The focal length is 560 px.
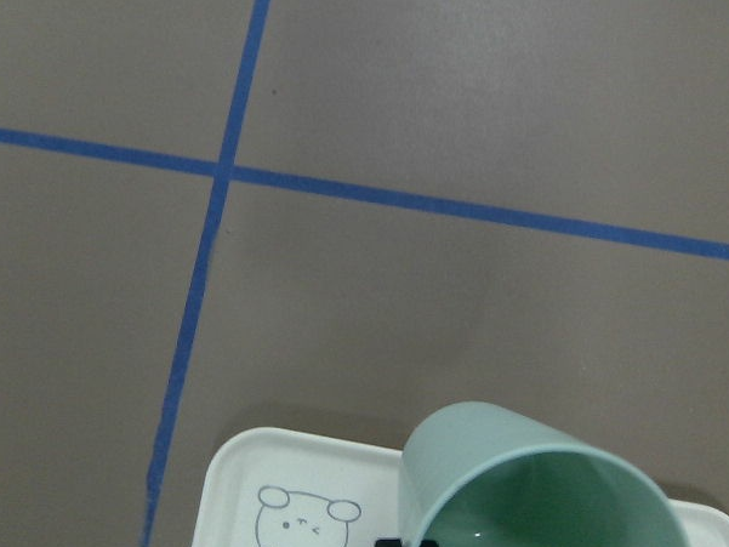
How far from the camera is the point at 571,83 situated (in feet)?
1.196

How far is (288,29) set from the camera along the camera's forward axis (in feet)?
1.225

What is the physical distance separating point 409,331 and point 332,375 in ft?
0.179

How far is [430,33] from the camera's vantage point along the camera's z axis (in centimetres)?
37.1

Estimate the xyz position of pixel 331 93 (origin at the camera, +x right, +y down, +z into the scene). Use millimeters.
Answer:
(-22, -118, 367)

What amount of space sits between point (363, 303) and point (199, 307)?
4.08 inches

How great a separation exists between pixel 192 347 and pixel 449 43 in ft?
0.849

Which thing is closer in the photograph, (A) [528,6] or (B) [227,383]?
(B) [227,383]

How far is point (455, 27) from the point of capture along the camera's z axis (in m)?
0.371

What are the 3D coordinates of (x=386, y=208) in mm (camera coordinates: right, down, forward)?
(14, -42, 358)

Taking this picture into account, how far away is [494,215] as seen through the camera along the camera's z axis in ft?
1.163

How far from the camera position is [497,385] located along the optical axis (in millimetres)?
344

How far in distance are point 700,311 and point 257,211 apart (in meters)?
0.283

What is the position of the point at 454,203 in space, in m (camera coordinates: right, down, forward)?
(0.057, -0.045, 0.356)

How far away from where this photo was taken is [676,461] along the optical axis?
0.336 metres

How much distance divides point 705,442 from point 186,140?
0.374 meters

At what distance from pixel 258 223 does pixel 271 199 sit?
0.058 ft

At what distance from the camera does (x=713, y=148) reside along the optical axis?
1.172 feet

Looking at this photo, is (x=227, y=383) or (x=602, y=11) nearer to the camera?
(x=227, y=383)

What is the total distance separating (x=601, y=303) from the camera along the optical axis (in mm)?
348

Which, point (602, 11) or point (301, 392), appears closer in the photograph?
point (301, 392)
